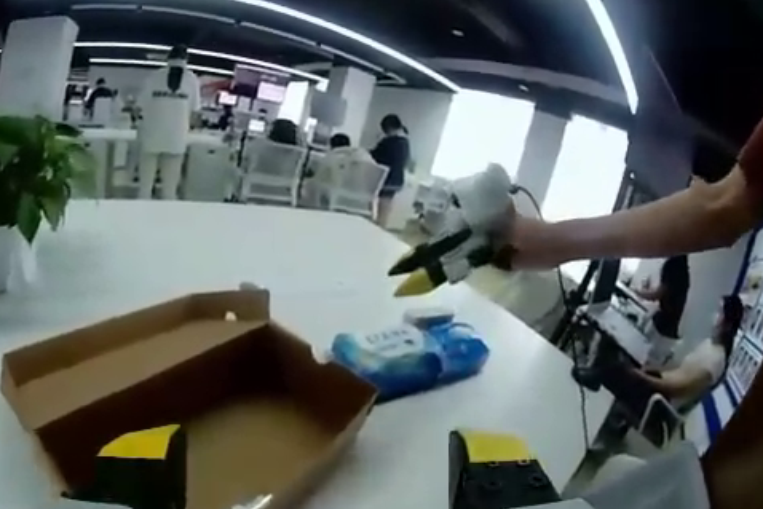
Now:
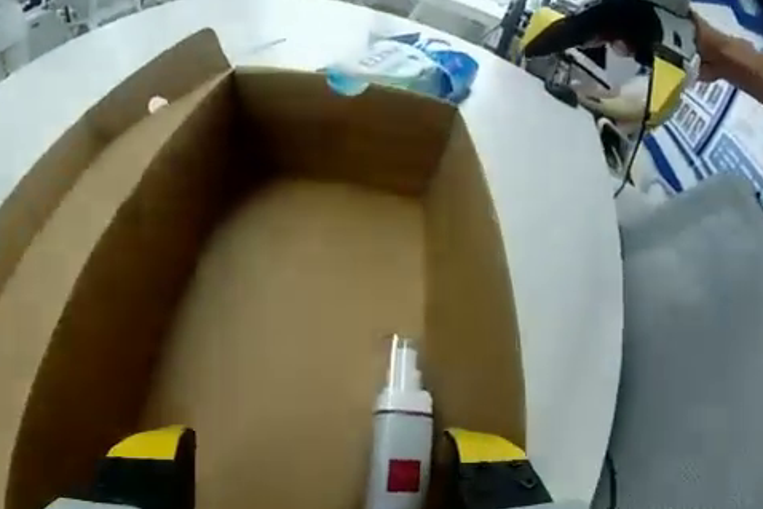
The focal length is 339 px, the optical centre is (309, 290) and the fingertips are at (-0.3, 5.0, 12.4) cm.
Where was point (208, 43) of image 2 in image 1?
[263, 298]
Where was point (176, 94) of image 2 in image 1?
[241, 317]
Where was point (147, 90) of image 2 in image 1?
[228, 305]
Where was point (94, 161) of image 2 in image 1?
[175, 329]
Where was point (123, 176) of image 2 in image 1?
[185, 353]
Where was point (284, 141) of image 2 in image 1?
[284, 373]
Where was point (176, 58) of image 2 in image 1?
[246, 297]
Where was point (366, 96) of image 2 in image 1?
[328, 369]
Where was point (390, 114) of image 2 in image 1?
[340, 383]
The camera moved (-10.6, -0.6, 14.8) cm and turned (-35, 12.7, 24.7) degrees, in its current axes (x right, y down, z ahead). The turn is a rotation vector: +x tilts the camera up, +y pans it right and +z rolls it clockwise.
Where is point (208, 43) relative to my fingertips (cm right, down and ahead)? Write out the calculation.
In image 1: (263, 298)
Lens distortion: too large to triangulate
Depth ≈ 17.4 cm
Right of the camera ≈ -6.8 cm
Down from the camera ≈ -16.4 cm
From the fingertips = (right, down, depth) − fingertips = (-6.8, -16.4, 17.4) − (-0.3, 5.0, 12.4) = (-6.5, -21.4, 5.0) cm
Between the fingers? no
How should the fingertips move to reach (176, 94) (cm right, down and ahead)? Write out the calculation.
In image 1: (241, 317)
Lens distortion: too large to triangulate
Depth ≈ 20.4 cm
Right of the camera ≈ -9.8 cm
Down from the camera ≈ -14.3 cm
From the fingertips = (right, down, depth) − fingertips = (-9.8, -14.3, 20.4) − (-0.3, 5.0, 12.4) = (-9.5, -19.3, 8.0) cm
Between the fingers? no
